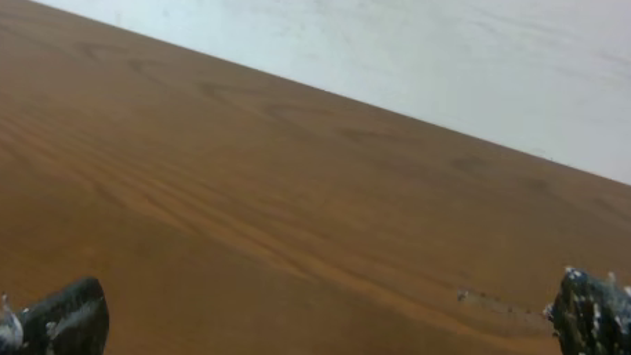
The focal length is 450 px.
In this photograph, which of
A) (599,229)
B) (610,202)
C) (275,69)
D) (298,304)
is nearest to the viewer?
(298,304)

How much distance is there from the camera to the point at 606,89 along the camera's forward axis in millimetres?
505

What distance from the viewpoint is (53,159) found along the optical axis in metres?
0.393

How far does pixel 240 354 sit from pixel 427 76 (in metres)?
0.418

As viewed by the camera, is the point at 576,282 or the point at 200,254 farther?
the point at 200,254

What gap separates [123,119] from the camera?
0.469m

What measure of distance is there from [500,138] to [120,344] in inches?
19.33

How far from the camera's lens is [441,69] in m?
0.555

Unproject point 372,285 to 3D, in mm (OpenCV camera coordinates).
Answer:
(43, 80, 339)

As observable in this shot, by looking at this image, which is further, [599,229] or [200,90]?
[200,90]

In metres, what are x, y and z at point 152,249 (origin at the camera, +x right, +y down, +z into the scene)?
(-0.119, 0.052, 0.329)

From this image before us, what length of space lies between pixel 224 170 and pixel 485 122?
0.341m

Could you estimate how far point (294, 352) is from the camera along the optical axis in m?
0.281

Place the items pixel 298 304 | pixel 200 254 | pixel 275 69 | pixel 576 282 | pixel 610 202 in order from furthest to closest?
pixel 275 69, pixel 610 202, pixel 200 254, pixel 298 304, pixel 576 282

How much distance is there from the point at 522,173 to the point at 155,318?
17.08 inches

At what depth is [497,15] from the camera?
1.656ft

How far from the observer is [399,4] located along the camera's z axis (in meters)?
0.533

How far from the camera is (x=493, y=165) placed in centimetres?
53.2

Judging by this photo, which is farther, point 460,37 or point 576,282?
point 460,37

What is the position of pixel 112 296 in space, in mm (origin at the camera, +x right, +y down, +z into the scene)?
(-130, 76, 291)

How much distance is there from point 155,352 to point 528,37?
49.1 cm

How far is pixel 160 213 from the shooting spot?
0.363m

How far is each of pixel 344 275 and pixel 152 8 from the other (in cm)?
51.2
